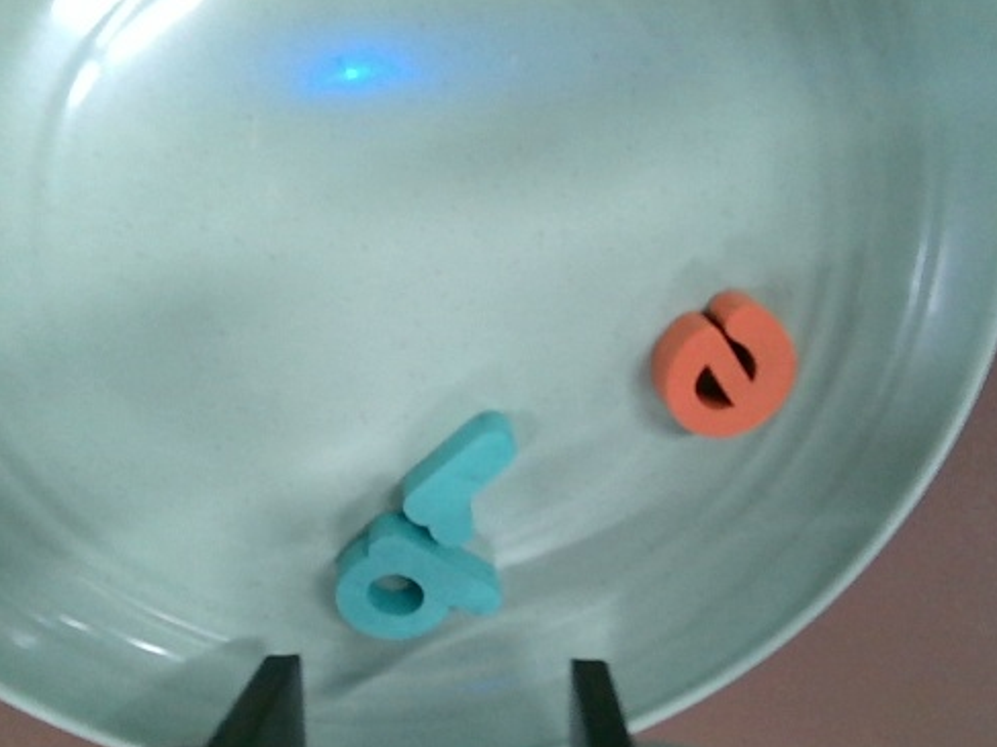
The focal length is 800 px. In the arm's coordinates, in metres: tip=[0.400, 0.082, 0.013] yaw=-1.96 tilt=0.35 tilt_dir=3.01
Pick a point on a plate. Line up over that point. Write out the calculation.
Plate: at (215, 209)
Going straight down, the gripper lands at: (437, 663)
Error right in the picture ≈ -0.033 m
Error up in the picture ≈ 0.098 m
Picture right, in the arm's axes = (cos(yaw), sin(yaw)) = (cos(-1.96), sin(-1.96)) = (-0.379, -0.925)
Picture up, in the arm's axes = (-sin(yaw), cos(yaw)) = (0.925, -0.379)
Move = error right × picture right + error up × picture up = -0.033 × (-0.379, -0.925) + 0.098 × (0.925, -0.379) = (0.103, -0.007) m
Target = tip + move = (0.400, 0.082) + (0.103, -0.007) = (0.503, 0.075) m
Length of the move = √(0.103² + (-0.007)²) = 0.103 m
Lined up to begin with (within 0.02 m)? 0.103 ≥ 0.02, so no
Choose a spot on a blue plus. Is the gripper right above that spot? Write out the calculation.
Blue plus: at (443, 481)
Going straight down, the gripper lands at: (437, 663)
Error right in the picture ≈ 0.003 m
Error up in the picture ≈ 0.045 m
Picture right, in the arm's axes = (cos(yaw), sin(yaw)) = (cos(-1.96), sin(-1.96)) = (-0.379, -0.925)
Picture up, in the arm's axes = (-sin(yaw), cos(yaw)) = (0.925, -0.379)
Move = error right × picture right + error up × picture up = 0.003 × (-0.379, -0.925) + 0.045 × (0.925, -0.379) = (0.040, -0.020) m
Target = tip + move = (0.400, 0.082) + (0.040, -0.020) = (0.440, 0.062) m
Length of the move = √(0.040² + (-0.020)²) = 0.045 m
Lined up (within 0.02 m)? 0.045 ≥ 0.02, so no
